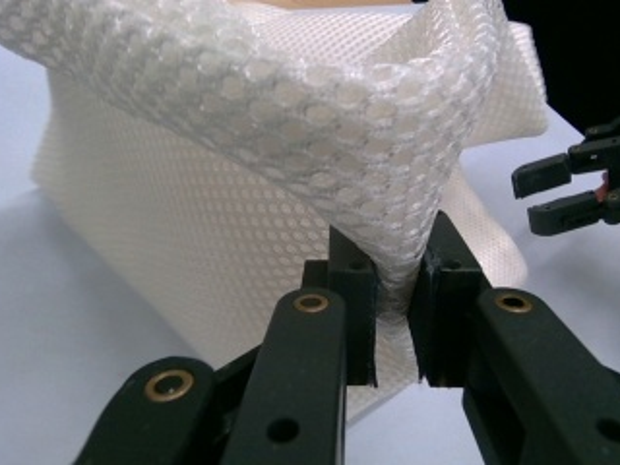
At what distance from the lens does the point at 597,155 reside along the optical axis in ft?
0.91

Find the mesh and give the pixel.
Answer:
[272,124]

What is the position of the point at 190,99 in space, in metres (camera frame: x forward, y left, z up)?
(0.065, 0.018, 0.020)

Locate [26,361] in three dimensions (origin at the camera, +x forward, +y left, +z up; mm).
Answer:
(196, 126, -57)

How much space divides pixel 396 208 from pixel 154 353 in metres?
0.18

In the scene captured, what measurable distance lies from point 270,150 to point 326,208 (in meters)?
0.01

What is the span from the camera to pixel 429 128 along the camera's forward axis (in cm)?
6.6

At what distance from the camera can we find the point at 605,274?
347 mm

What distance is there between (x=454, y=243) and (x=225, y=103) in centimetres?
5.3

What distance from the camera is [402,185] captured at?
7.0 cm

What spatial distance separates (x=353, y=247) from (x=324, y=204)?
0.057ft

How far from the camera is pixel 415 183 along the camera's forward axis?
0.07m

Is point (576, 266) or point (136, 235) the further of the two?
point (576, 266)

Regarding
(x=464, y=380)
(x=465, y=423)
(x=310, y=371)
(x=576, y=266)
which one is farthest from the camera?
(x=576, y=266)

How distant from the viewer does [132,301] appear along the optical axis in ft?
0.73

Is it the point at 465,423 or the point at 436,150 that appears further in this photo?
the point at 465,423

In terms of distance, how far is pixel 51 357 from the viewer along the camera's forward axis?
0.654 ft

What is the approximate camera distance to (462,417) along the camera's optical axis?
0.24 metres
